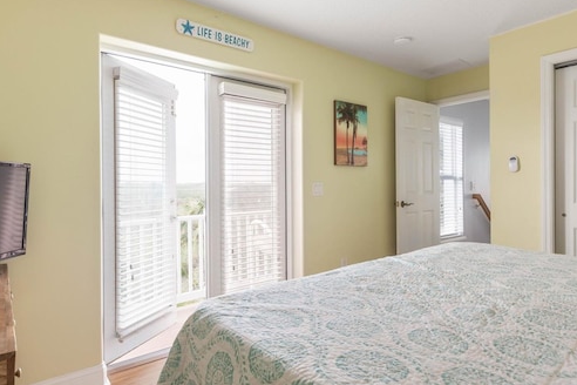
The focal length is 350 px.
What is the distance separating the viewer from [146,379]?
2146mm

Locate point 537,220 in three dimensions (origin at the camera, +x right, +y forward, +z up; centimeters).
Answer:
(195, 295, -21)

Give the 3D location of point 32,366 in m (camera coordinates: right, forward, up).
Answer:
(-1.35, 1.78, -0.92)

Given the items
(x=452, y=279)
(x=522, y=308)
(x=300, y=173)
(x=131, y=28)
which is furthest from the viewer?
(x=300, y=173)

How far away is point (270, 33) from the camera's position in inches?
112

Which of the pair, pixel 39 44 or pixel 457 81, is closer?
pixel 39 44

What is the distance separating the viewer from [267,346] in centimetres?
87

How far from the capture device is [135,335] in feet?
7.59

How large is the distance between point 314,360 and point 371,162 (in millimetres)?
3143

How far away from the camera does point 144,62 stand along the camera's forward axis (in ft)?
7.95

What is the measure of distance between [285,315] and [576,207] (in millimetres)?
2854

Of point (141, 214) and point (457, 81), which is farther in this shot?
point (457, 81)

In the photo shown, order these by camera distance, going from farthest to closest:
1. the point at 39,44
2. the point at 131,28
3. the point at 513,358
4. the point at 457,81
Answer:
the point at 457,81 > the point at 131,28 > the point at 39,44 > the point at 513,358

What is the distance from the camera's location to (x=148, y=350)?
2.50 meters

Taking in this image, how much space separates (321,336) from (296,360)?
0.15 metres

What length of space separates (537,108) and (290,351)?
9.94ft

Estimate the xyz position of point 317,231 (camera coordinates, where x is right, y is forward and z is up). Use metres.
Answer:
(0.25, 3.24, -0.35)

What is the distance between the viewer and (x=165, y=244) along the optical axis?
2.53m

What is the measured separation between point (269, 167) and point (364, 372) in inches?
95.0

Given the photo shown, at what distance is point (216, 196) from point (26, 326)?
55.8 inches

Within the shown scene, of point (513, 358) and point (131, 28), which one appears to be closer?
point (513, 358)

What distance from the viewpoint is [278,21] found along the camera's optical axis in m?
2.71

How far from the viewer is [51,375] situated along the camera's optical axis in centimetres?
184
